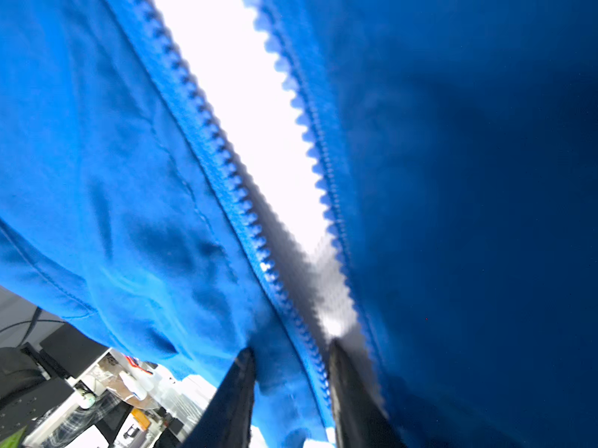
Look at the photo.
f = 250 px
Input: What's the depth to the surface at 288,341 in centimeters? Format: JSON
Output: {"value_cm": 8.7}
Input: Looking at this photo, what's the depth of the surface at 90,364 in centimeters? Format: JSON
Output: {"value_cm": 32.4}
Input: The surface at 56,392: more than 70 cm from the lens or not? Format: JSON
Output: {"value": false}
